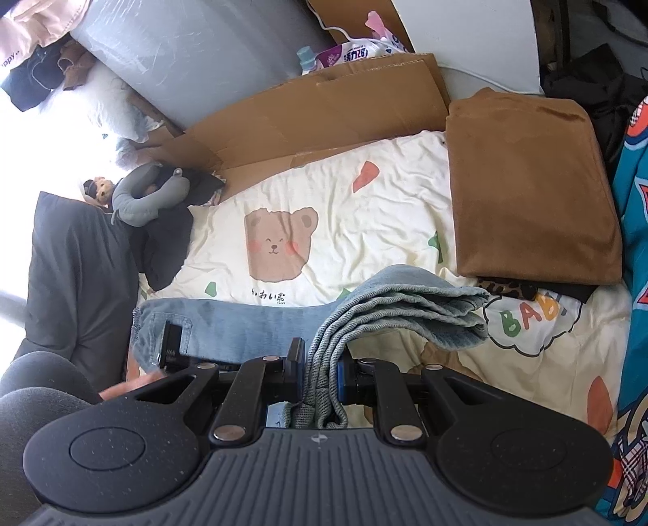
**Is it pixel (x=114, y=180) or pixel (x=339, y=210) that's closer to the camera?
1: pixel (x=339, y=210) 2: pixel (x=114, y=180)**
1

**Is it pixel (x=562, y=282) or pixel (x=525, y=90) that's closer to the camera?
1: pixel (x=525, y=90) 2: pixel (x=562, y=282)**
2

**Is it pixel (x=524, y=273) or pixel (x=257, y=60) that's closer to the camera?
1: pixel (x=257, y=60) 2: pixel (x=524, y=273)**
2

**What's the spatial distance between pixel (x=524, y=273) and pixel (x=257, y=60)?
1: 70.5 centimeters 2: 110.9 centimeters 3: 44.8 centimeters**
1

